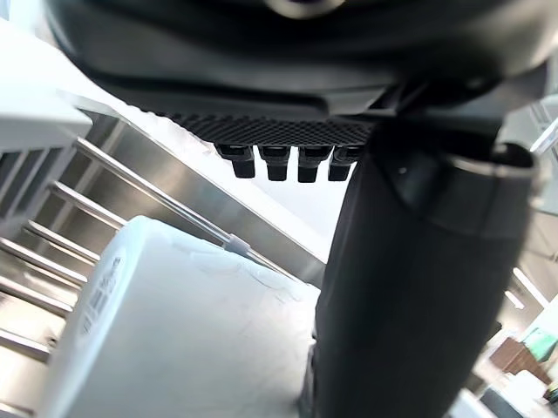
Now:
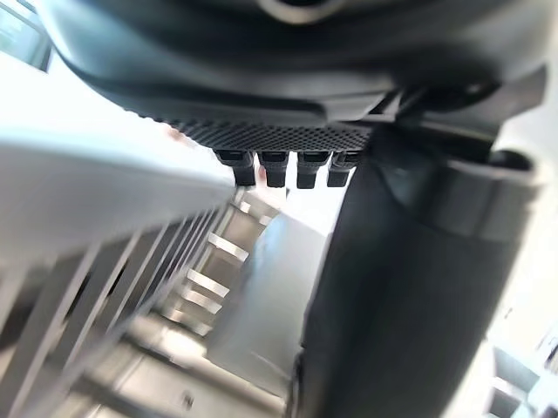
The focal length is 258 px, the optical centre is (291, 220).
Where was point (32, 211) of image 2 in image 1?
out of view
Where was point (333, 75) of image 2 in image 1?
moved
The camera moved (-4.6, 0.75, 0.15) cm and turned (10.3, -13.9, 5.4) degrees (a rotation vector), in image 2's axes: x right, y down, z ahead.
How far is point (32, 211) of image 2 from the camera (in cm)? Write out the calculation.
Match in image 1: out of view, so can't triangulate
Depth ≈ 4.0 cm
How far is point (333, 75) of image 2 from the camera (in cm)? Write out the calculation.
Match in image 1: it moved, so can't triangulate
Depth ≈ 4.5 cm
